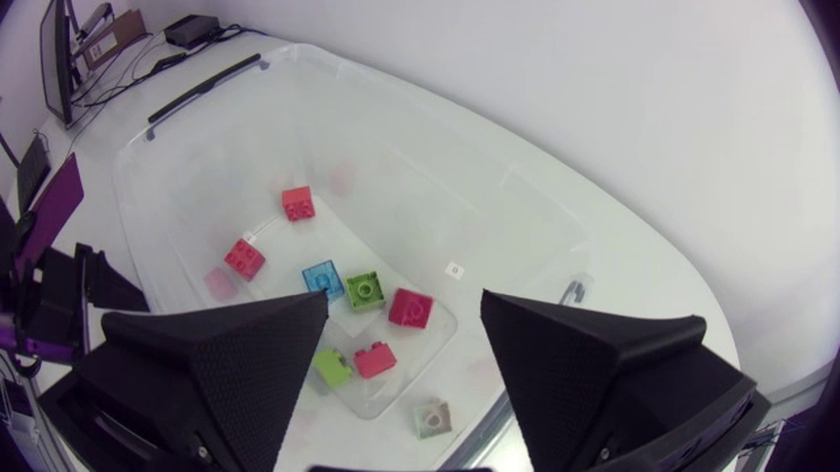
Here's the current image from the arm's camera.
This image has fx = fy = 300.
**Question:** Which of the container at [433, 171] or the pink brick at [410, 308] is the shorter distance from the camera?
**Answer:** The container.

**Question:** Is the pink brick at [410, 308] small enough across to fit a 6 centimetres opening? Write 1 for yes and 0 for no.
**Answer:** 1

